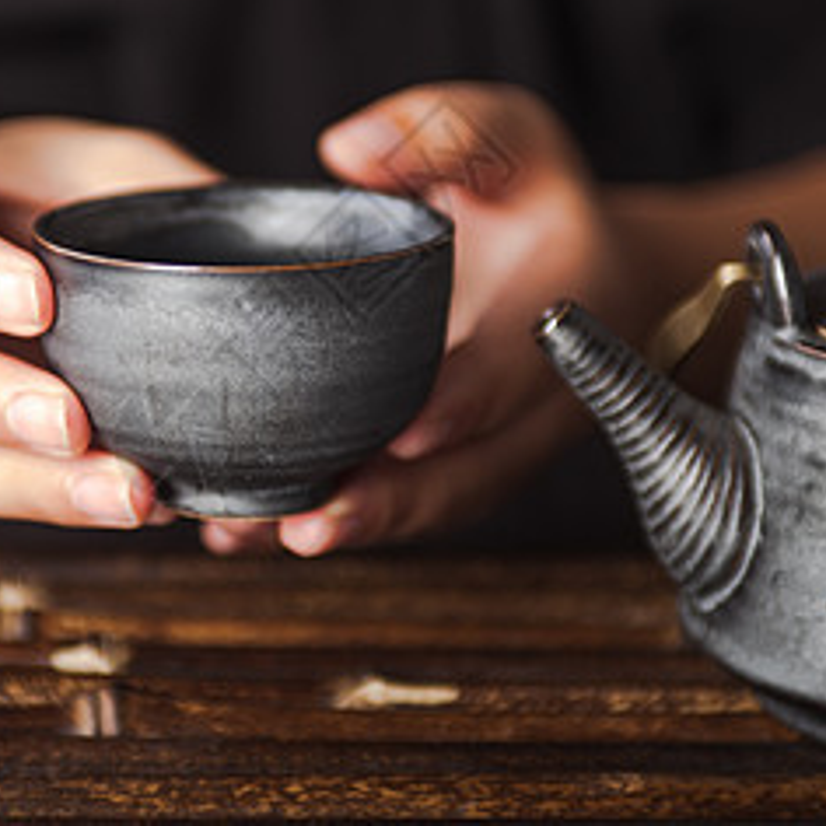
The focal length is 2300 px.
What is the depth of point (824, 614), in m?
0.45
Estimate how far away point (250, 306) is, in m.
0.43
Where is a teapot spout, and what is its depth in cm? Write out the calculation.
Location: (666, 456)
Edges: (565, 302), (743, 575)
Size in the image = sqrt((743 - 565)^2 + (575 - 302)^2) = 326 px
Actual size ≈ 6.6 cm
Depth = focal length * actual size / size in the image = 2300 * 6.6 / 326 = 46.6 cm
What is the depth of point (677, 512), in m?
0.47
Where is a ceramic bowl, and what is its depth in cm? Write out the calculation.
Location: (246, 334)
Edges: (43, 341), (442, 330)
Size in the image = sqrt((442 - 43)^2 + (341 - 330)^2) = 399 px
Actual size ≈ 7.8 cm
Depth = focal length * actual size / size in the image = 2300 * 7.8 / 399 = 45.0 cm
